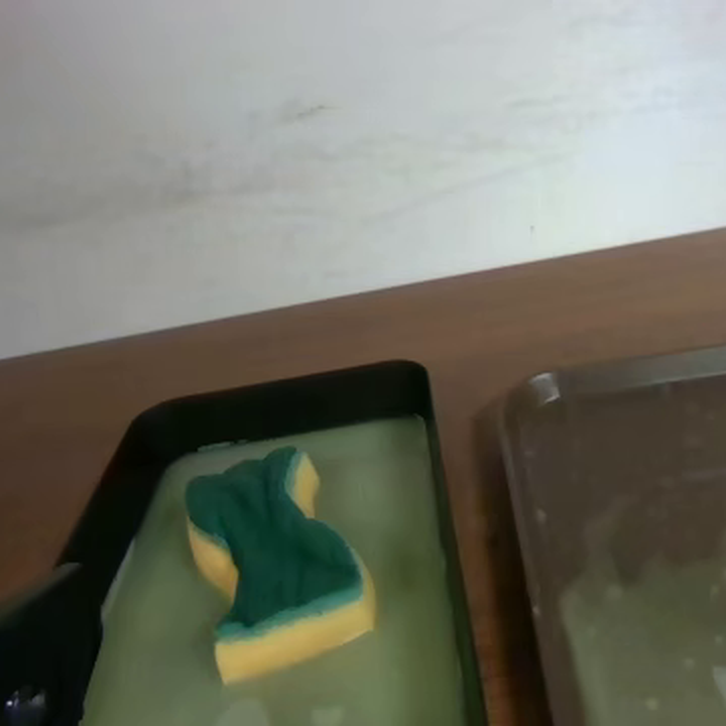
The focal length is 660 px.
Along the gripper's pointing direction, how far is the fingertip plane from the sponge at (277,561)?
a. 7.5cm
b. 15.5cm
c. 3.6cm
b.

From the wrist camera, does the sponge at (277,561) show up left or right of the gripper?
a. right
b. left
b.

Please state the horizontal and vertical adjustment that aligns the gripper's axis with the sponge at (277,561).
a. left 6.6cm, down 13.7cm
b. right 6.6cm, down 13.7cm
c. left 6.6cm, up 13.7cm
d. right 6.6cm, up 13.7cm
a.

